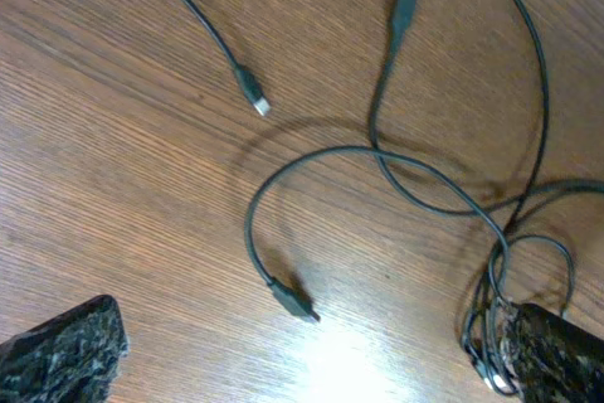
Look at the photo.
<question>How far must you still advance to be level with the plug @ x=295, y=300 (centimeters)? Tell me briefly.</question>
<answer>Still 12.8cm.</answer>
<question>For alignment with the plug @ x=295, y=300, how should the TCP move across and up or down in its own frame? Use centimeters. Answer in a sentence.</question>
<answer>Move the gripper 1.9cm left and 11.3cm down.</answer>
